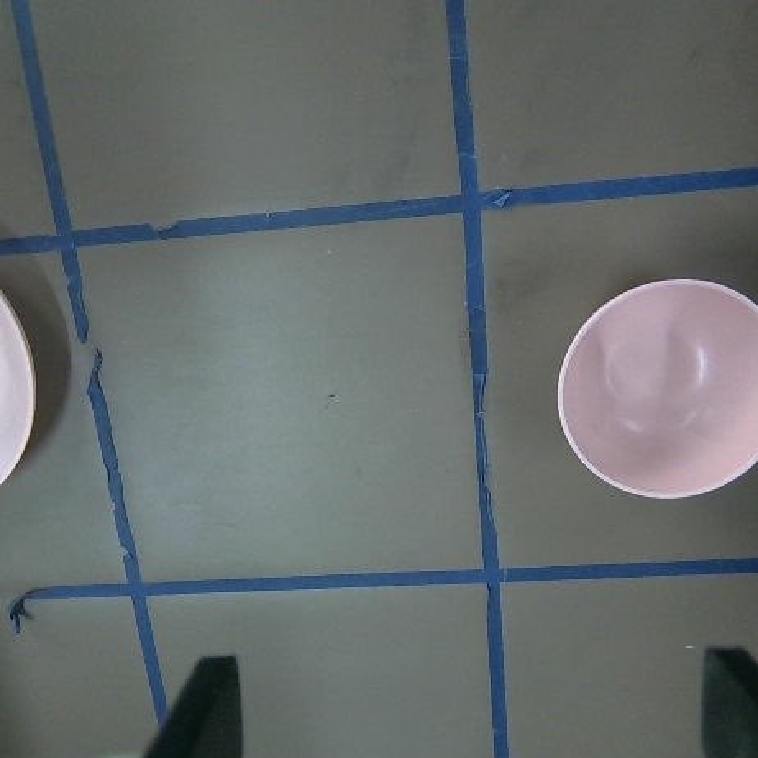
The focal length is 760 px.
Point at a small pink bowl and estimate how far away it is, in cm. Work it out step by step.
Pixel: (675, 386)
Edge pixels: (675, 279), (675, 497)
Size in pixels = 497 - 279 = 218 px
Actual size ~ 11.8 cm
Distance = focal length * actual size / size in pixels = 760 * 11.8 / 218 = 41.1 cm
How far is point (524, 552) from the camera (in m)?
0.491
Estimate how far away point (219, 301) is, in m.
0.459
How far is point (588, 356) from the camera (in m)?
0.437
